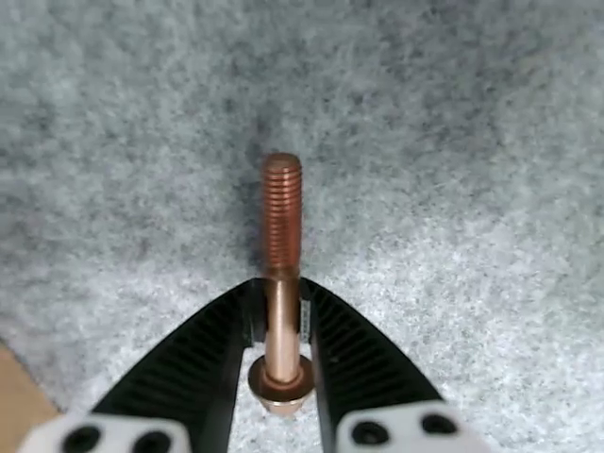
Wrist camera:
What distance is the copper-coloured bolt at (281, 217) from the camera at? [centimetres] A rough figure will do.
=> 11 cm
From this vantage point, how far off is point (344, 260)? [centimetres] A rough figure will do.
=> 13 cm
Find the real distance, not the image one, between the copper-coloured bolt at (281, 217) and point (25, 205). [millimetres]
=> 75 mm
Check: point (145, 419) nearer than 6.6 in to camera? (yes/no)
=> yes
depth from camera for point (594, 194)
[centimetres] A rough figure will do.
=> 12 cm
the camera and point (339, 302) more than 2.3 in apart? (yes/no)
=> yes
